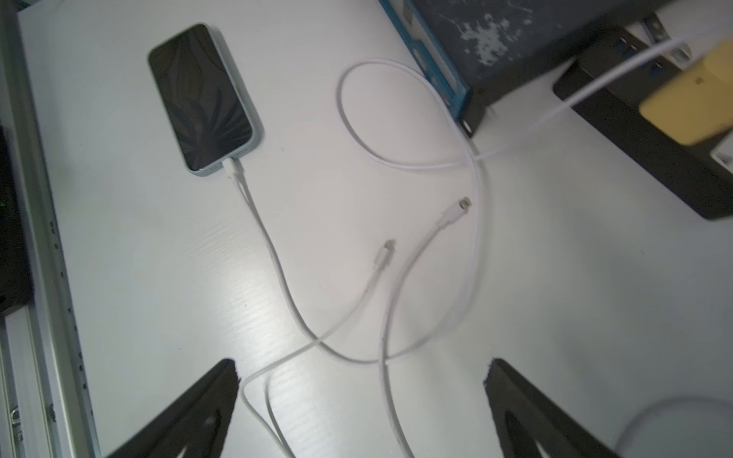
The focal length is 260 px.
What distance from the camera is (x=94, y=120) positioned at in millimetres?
273

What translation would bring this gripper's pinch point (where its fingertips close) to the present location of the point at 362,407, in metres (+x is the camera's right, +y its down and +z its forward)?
(0.001, 0.079, 0.100)

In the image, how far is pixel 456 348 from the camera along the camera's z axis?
199mm

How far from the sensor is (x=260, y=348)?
21.1 cm

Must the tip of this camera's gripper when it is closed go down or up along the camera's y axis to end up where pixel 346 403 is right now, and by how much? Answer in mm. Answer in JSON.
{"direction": "down", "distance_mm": 77}

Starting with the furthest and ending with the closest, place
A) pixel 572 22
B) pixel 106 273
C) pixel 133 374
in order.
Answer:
1. pixel 106 273
2. pixel 133 374
3. pixel 572 22

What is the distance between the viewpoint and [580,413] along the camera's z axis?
18.3cm

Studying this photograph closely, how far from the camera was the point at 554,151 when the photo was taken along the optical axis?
8.74 inches

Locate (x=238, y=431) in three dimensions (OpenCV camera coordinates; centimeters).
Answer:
(-9.4, 15.0, 19.9)

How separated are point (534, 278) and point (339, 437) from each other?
18.9 cm

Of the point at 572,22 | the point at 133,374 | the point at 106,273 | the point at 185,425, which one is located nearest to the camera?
the point at 185,425

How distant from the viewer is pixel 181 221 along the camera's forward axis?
0.241 meters

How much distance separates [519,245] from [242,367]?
0.244 m

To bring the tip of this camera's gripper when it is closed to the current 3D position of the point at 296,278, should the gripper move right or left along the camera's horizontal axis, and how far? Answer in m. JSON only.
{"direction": "left", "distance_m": 0.055}

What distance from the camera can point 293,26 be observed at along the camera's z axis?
273mm

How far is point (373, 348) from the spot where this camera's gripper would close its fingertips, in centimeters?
11.6

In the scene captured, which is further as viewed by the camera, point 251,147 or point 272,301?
point 251,147

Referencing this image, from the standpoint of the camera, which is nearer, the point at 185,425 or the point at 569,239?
the point at 185,425

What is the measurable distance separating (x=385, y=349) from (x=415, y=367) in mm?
26

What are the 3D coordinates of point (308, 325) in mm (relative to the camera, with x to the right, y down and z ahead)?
(-43, 77, 211)

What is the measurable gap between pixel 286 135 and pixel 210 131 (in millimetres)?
72

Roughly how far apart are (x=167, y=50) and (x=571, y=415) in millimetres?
467

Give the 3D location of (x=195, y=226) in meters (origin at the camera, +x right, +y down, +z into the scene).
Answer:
(-0.153, 0.001, 0.238)

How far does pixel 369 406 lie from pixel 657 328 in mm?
220

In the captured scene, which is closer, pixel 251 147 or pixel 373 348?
pixel 373 348

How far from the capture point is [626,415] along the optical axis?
7.11 inches

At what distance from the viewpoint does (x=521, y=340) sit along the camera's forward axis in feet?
0.642
